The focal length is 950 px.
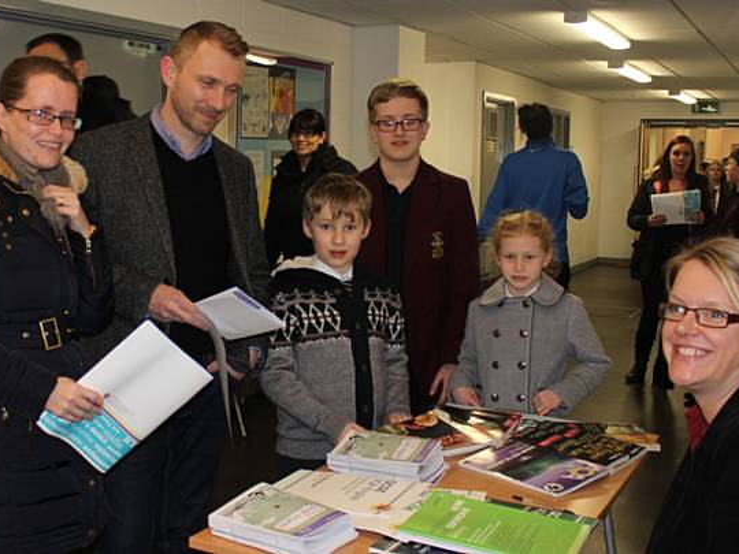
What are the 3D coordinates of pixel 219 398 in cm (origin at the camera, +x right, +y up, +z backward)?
(-42, -34, -266)

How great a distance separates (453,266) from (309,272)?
0.61 metres

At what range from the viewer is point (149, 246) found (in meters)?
2.47

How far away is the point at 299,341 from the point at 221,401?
0.30m

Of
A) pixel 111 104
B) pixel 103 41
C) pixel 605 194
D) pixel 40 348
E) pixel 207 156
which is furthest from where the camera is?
pixel 605 194

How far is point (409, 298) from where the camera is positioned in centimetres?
299

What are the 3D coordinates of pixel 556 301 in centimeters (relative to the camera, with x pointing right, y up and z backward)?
(57, -8, -292)

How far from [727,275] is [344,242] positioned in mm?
1143

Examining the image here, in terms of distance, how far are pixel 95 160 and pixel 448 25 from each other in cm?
504

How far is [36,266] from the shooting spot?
6.76 feet

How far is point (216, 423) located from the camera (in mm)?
2666

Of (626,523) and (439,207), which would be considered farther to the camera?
(626,523)

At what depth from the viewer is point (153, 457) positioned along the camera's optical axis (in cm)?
245

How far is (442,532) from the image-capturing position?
1764 millimetres

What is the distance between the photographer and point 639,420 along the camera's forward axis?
5.84 metres

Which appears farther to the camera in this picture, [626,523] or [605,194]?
[605,194]

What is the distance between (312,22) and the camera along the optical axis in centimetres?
635

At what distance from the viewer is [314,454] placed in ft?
8.45

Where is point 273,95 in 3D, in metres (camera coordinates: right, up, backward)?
(-0.60, 1.13, -5.87)

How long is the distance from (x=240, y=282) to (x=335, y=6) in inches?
148

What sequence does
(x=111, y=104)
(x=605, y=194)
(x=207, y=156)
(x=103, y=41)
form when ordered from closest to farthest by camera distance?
(x=207, y=156)
(x=111, y=104)
(x=103, y=41)
(x=605, y=194)

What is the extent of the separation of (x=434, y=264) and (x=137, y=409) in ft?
3.95

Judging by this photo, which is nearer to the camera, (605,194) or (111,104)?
(111,104)
